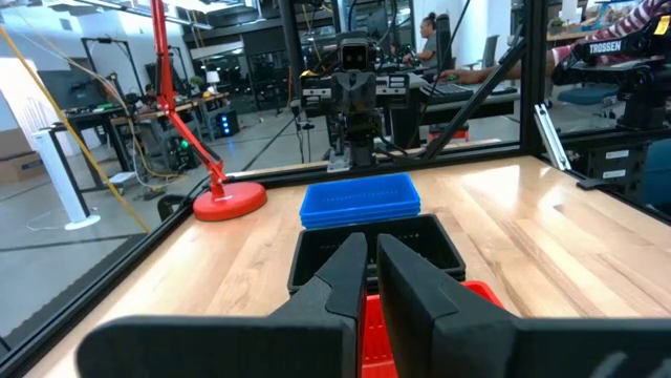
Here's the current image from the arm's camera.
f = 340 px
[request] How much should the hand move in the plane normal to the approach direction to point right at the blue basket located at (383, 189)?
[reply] Right by 0.057 m, down by 0.119 m
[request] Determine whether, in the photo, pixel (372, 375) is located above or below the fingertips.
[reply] Below
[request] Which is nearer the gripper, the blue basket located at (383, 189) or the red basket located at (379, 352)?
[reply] The red basket
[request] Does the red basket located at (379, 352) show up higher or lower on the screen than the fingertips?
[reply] Lower
